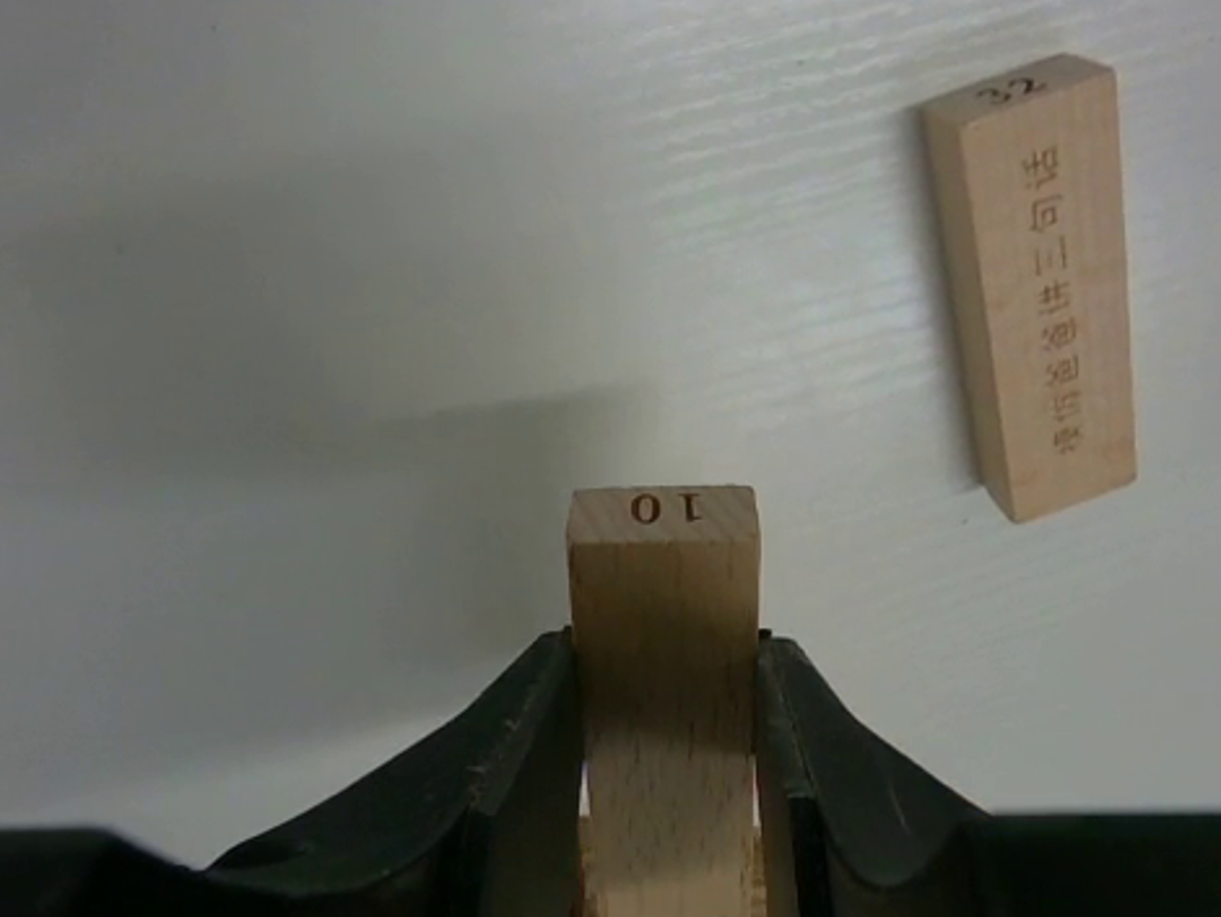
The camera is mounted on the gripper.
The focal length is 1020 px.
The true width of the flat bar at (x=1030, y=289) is 1.1 in.
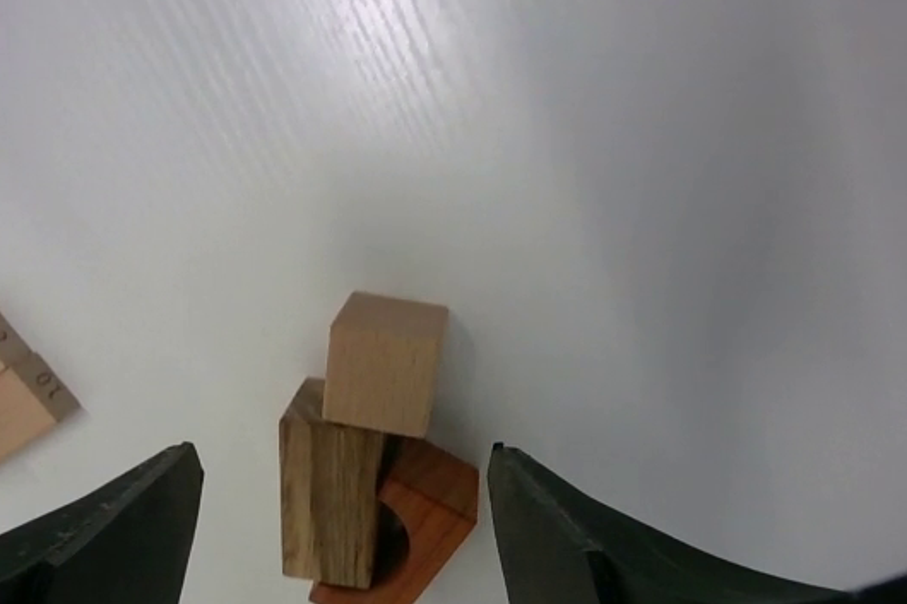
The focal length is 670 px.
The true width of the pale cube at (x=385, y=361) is 1.2 in.
